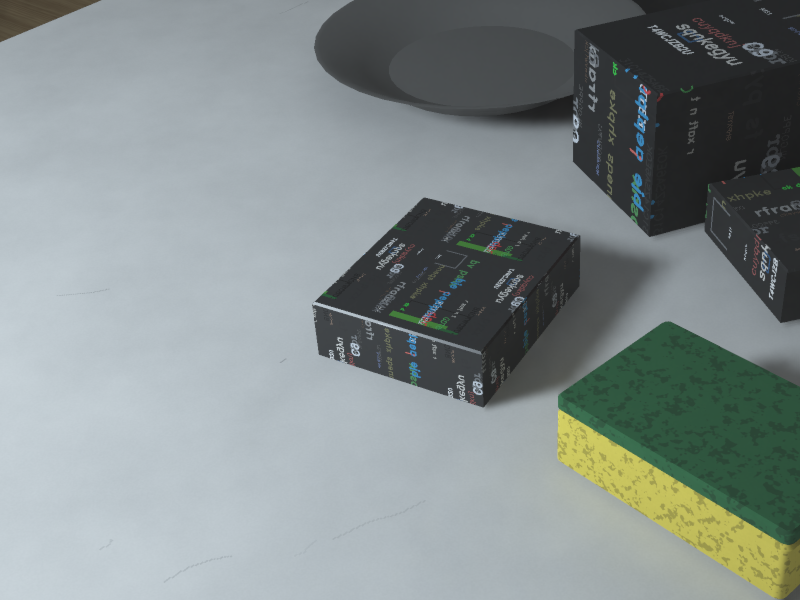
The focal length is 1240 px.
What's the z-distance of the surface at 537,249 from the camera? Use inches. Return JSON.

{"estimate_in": 20.4}

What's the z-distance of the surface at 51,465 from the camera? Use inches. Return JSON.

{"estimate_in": 18.5}

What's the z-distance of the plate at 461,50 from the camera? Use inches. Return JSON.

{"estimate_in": 29.1}

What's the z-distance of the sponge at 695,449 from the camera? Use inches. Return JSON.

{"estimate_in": 16.1}

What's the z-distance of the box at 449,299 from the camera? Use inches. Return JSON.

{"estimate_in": 19.4}

